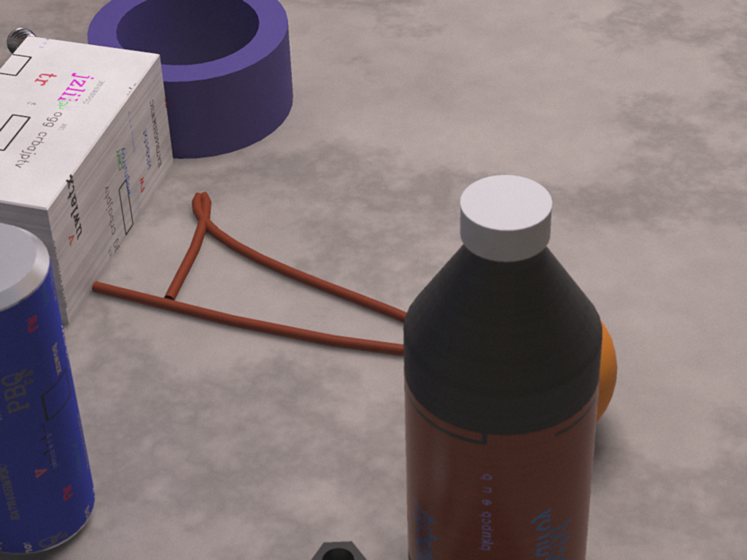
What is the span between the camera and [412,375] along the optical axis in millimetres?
586

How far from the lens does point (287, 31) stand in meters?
0.896

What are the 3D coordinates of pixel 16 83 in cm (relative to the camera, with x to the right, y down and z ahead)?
(-17.4, -9.6, 82.5)

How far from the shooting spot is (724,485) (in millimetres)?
701

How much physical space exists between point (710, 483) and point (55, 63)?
37.8 cm

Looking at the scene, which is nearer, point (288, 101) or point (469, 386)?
point (469, 386)

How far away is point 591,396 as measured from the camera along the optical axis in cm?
58.8

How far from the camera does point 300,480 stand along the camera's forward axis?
710 mm

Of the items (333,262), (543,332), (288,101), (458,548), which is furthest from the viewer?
(288,101)

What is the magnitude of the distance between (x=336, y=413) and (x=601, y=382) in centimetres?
12.1

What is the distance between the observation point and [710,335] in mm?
773

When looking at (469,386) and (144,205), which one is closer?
(469,386)

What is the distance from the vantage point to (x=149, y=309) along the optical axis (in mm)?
797

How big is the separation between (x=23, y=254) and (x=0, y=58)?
0.384 m

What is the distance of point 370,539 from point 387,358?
0.109m

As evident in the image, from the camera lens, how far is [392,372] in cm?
75.9

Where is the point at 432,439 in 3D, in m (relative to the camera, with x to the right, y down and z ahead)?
(0.021, 0.056, 0.592)

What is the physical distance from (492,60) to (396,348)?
252 millimetres

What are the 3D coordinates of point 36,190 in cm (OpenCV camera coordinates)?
(-15.0, -4.0, 75.7)

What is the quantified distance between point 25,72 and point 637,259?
312 millimetres

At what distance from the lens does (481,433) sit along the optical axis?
576 millimetres

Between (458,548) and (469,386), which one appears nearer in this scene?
(469,386)

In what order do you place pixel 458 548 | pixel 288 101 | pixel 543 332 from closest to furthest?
pixel 543 332 < pixel 458 548 < pixel 288 101
